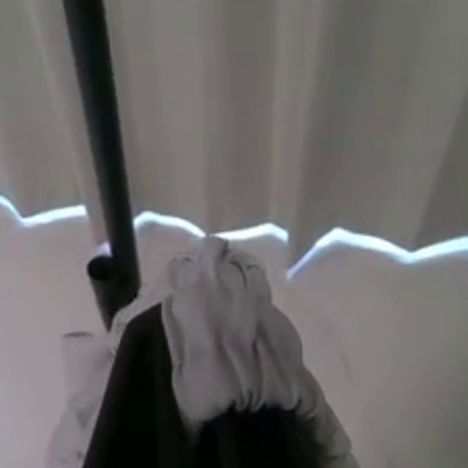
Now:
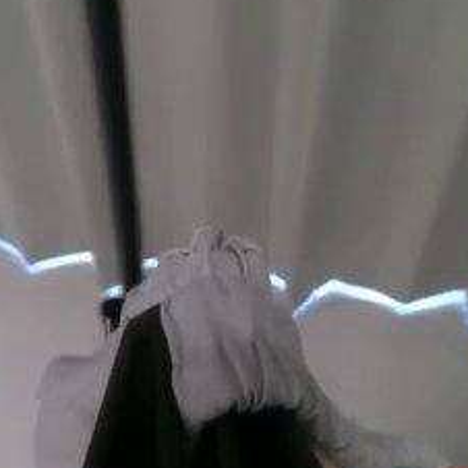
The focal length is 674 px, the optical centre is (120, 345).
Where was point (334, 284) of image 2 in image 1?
[338, 233]
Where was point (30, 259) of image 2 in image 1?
[24, 213]
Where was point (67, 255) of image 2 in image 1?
[61, 209]
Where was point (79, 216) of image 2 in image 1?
[74, 172]
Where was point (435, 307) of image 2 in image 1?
[442, 254]
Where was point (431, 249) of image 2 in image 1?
[437, 202]
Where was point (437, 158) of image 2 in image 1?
[446, 98]
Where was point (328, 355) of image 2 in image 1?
[332, 307]
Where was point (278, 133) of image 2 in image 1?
[278, 75]
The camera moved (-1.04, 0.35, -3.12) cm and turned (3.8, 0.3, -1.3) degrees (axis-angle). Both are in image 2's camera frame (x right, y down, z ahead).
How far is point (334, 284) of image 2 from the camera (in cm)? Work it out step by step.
In image 1: (338, 233)
Lens distortion: small
Without the rotation = (338, 233) rotated by (-3.8, -0.3, 1.3) degrees = (334, 284)
Disparity in x = 334 - 334 = 0 px, too small to triangulate
Depth ≈ 145.3 cm
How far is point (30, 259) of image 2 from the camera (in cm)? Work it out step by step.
In image 1: (24, 213)
Lens distortion: small
Without the rotation = (24, 213) rotated by (-3.8, -0.3, 1.3) degrees = (24, 257)
Disparity in x = 24 - 30 = -6 px, too small to triangulate
Depth ≈ 159.2 cm
